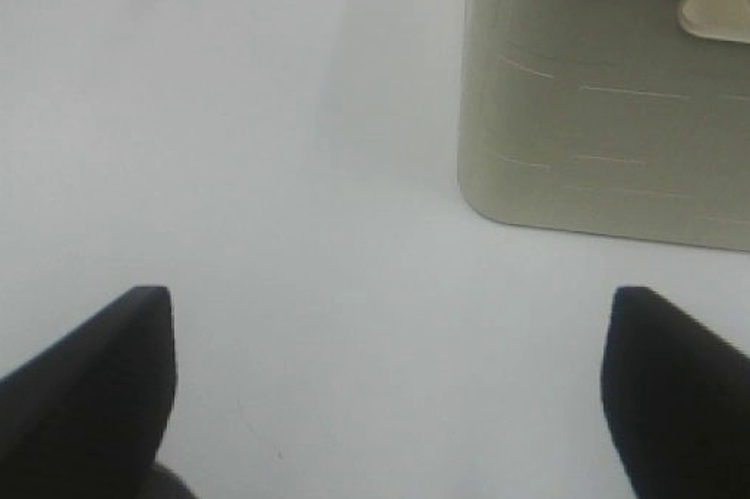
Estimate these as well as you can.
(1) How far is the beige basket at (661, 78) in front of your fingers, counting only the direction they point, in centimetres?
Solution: around 19.4 cm
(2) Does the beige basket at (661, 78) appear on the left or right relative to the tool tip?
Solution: right
